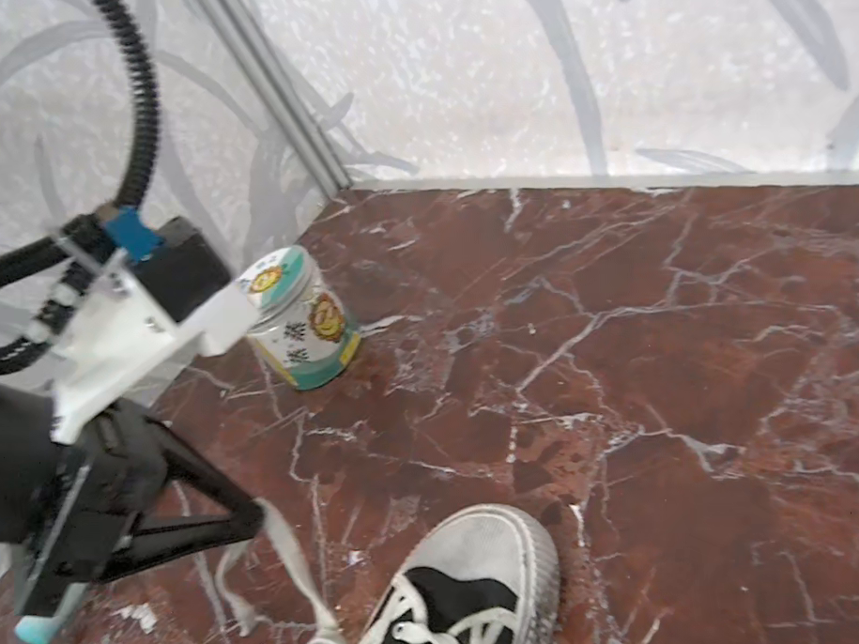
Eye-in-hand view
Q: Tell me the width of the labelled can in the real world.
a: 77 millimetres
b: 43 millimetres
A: a
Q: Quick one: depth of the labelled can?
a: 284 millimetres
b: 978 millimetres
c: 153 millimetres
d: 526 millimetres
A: d
